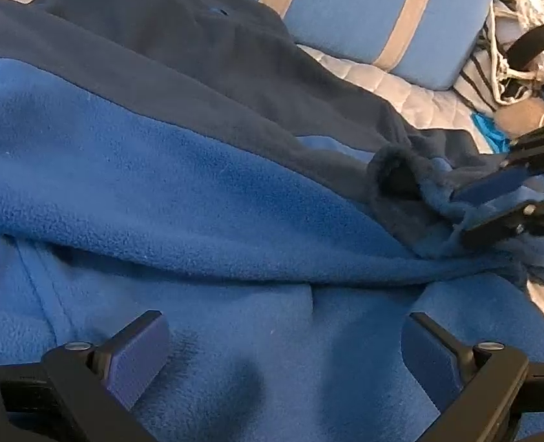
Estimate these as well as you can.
Need the closer of the blue fleece jacket at <162, 194> and the surface at <216, 68> to the camera.
[1] the surface at <216, 68> [2] the blue fleece jacket at <162, 194>

[2] the blue fleece jacket at <162, 194>

Need the closer of the surface at <444, 3> and the surface at <310, 291> to the camera.
[1] the surface at <444, 3> [2] the surface at <310, 291>

[2] the surface at <310, 291>

Need the closer of the surface at <420, 245> and the surface at <311, 408> to the camera.
[1] the surface at <420, 245> [2] the surface at <311, 408>

[2] the surface at <311, 408>

How far back from the lens is the surface at <46, 168>?
[1] 62 mm [2] 115 mm [3] 216 mm [4] 406 mm

[3] 216 mm

how far away is the surface at <168, 274> from the camera in this shot
[1] 225 mm [2] 113 mm

[1] 225 mm

